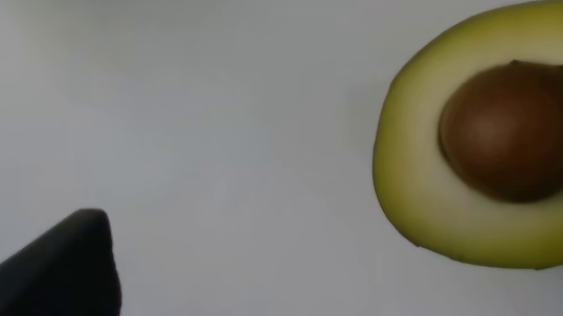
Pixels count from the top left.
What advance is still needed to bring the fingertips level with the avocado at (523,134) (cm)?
approximately 2.9 centimetres

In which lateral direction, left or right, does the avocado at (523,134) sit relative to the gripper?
right

